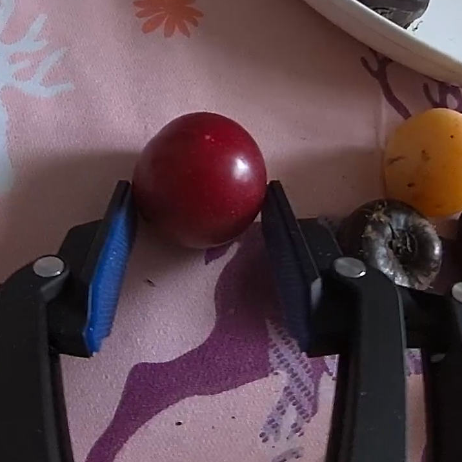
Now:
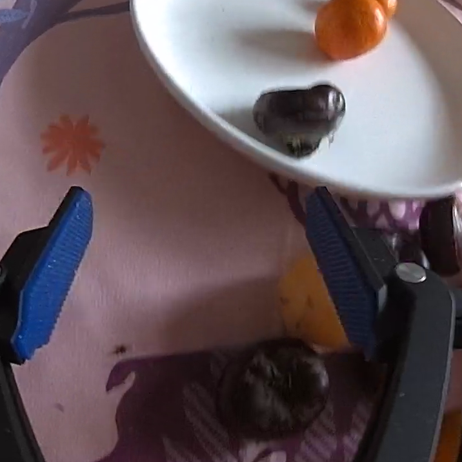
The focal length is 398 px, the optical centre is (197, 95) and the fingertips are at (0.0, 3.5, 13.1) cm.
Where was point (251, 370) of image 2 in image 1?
[372, 225]
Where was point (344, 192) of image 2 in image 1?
[435, 71]
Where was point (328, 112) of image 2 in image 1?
out of view
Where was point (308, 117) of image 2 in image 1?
out of view
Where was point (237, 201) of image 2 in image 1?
[332, 75]
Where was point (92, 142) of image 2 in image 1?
[190, 10]
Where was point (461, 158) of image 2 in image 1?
out of view
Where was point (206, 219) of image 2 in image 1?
[305, 87]
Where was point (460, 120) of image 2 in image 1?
out of view
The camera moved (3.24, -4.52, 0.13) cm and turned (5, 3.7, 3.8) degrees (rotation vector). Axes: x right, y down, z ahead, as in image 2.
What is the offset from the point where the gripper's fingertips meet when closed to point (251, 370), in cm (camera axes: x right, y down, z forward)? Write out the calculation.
Same point in image 1: (372, 225)
Lens distortion: too large to triangulate
Depth: about 10.9 cm
Right of the camera: about 1.8 cm
Down from the camera: about 9.2 cm
Offset = (right, down, depth) - fingertips = (1.8, 9.2, 10.9) - (0.0, 3.5, 13.1) = (1.8, 5.7, -2.2) cm
Would the fingertips close on that exact spot? no
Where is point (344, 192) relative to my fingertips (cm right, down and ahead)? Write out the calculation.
Same point in image 1: (435, 71)
Lens distortion: too large to triangulate
Depth: about 14.5 cm
Right of the camera: about 5.8 cm
Down from the camera: about 3.8 cm
Offset = (right, down, depth) - fingertips = (5.8, 3.8, 14.5) - (0.0, 3.5, 13.1) = (5.8, 0.3, 1.4) cm
Would the fingertips close on that exact spot? no
